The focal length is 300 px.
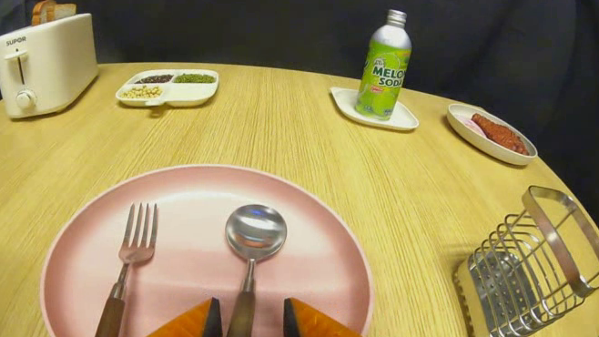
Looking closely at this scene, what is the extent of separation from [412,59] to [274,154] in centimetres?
58.7

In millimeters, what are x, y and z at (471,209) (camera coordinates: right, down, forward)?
(194, 48, 289)

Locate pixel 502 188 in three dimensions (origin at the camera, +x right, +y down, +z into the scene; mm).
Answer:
(285, 25, 344)

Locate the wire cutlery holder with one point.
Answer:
(532, 271)

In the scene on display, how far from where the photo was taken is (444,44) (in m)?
0.658

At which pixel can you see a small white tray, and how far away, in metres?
[404, 119], 0.463 metres

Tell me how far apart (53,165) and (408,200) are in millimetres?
367

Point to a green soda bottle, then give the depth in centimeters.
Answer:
(384,68), 38.6 centimeters

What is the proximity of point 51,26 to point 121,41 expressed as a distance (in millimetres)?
450

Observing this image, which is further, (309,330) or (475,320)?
(475,320)

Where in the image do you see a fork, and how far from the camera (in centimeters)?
(130, 256), 15.9 centimeters

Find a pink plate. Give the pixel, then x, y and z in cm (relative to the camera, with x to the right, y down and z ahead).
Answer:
(300, 208), at (0.1, 3.3, 21.9)

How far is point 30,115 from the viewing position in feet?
0.957

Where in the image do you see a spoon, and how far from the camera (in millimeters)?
(255, 232), 193 millimeters

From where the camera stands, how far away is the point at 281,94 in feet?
1.581

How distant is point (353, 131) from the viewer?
40.1 cm

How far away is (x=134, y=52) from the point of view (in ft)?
2.146

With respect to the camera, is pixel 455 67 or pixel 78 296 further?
pixel 455 67

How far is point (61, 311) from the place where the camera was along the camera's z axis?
0.328 ft

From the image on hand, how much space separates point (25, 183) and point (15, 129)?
17.0 cm

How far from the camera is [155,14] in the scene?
59.3 centimetres

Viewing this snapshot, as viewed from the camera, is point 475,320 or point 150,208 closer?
point 475,320

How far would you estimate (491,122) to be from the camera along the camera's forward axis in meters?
0.496
